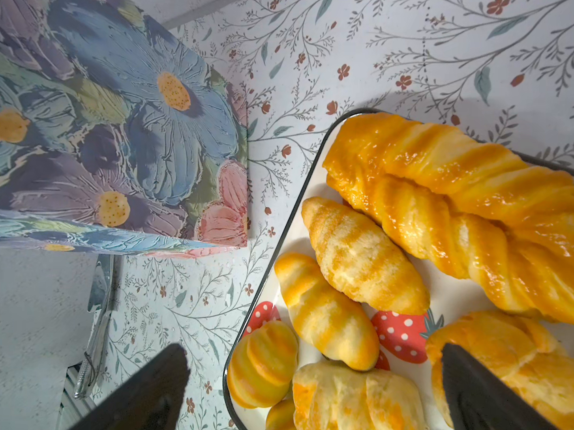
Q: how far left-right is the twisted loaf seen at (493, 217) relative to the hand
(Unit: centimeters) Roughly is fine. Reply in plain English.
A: Relative to the jaws, the side-to-side position of the twisted loaf seen at (493, 217) is 12 centimeters to the right.
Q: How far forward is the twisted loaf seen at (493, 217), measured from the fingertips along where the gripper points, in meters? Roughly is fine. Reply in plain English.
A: Projected onto the approach axis, the distance from the fingertips to the twisted loaf seen at (493, 217) comes to 0.10 meters.
